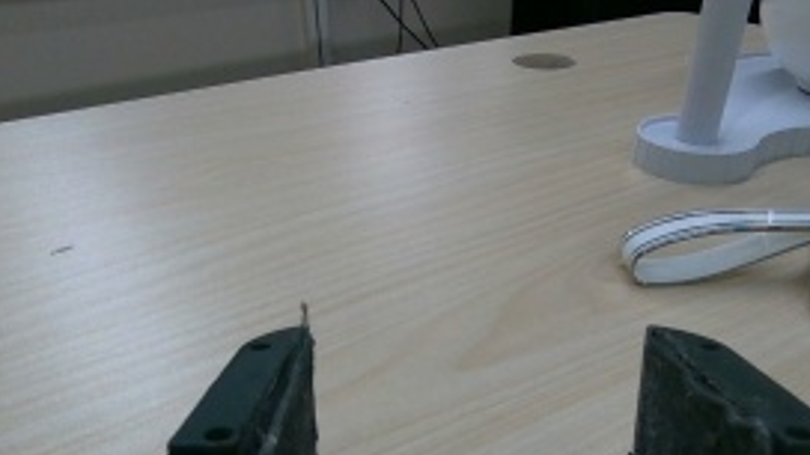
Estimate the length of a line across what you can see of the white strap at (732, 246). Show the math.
Actual size ≈ 2.0 cm
Edges: (724, 211), (737, 266)
Apparent size = √((737 − 724)² + (266 − 211)²) = 57 px
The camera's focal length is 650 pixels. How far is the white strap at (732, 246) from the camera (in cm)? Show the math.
Depth = focal length × actual size ÷ apparent size = 650 × 2.0 ÷ 57 = 22.8 cm
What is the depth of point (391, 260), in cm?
25.4
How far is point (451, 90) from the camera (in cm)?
43.7
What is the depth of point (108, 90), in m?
1.384
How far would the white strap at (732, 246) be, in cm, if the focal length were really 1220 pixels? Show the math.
Depth = focal length × actual size ÷ apparent size = 1220 × 2.0 ÷ 57 = 42.8 cm
